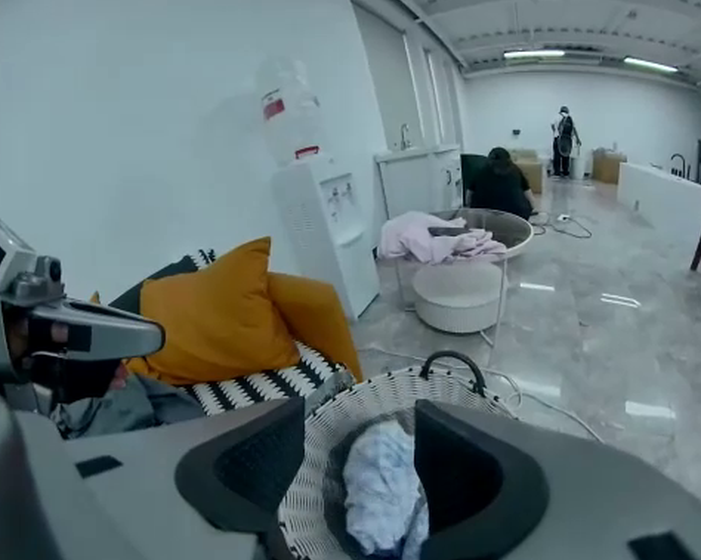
**Question:** Work out how far the surface at (256, 96) is from the white tub near (460, 300).
(A) 282.4 centimetres
(B) 132.0 centimetres
**Answer:** (B) 132.0 centimetres

**Question:** If I drew a straight line from the surface at (499, 130) to the surface at (299, 275), how long would it be?
(A) 136.0 centimetres
(B) 526.6 centimetres
(C) 1036.5 centimetres
(D) 267.6 centimetres
**Answer:** (B) 526.6 centimetres

**Question:** What is the direct line distance between the surface at (448, 248) and the surface at (358, 313)?
(A) 41.8 centimetres
(B) 108.6 centimetres
(C) 67.4 centimetres
**Answer:** (C) 67.4 centimetres

**Question:** The surface at (358, 313) is how far from the camera?
(A) 237.0 centimetres
(B) 119.8 centimetres
**Answer:** (B) 119.8 centimetres

